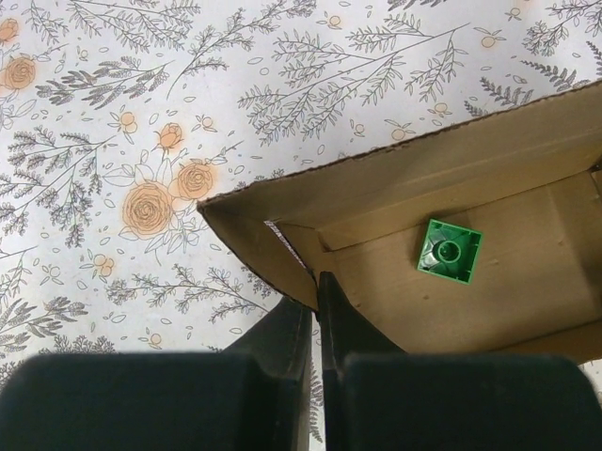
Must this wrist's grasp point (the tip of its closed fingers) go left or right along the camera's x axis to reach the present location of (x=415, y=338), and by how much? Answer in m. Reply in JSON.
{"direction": "right", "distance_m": 0.066}

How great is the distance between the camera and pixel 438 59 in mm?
273

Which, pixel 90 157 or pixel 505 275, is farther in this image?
pixel 90 157

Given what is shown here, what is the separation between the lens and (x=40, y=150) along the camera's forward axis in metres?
0.323

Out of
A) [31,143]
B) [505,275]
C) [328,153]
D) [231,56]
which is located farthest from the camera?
[31,143]

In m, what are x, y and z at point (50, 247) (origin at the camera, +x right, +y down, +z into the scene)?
(-0.187, 0.017, 0.312)

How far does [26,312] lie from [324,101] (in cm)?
26.8

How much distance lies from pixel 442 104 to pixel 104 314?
279 mm

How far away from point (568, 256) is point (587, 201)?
36 millimetres

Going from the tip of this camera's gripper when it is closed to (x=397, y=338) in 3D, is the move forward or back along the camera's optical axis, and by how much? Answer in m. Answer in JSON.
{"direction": "forward", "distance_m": 0.107}

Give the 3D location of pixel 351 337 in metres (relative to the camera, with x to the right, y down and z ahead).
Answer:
(0.011, 0.024, 0.086)

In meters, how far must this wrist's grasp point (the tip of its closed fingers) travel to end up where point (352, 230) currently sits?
0.091

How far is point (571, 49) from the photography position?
0.257m

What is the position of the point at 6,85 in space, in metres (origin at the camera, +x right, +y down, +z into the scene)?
(-0.234, -0.111, 0.335)

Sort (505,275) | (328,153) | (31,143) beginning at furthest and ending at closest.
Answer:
(31,143) → (328,153) → (505,275)

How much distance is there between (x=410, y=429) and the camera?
0.029 metres

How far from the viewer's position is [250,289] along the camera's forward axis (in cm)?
27.9

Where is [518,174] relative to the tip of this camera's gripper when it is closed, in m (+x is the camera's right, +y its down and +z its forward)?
(0.112, -0.048, 0.064)

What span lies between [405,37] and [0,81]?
319mm

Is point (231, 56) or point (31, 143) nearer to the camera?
point (231, 56)

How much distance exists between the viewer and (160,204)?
0.299 metres

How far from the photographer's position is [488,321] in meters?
0.246

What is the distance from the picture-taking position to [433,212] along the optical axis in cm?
24.1

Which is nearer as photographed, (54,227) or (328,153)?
(328,153)

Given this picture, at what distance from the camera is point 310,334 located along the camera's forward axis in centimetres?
8.8

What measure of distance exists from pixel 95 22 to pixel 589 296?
1.327 ft

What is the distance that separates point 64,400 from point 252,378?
14 mm
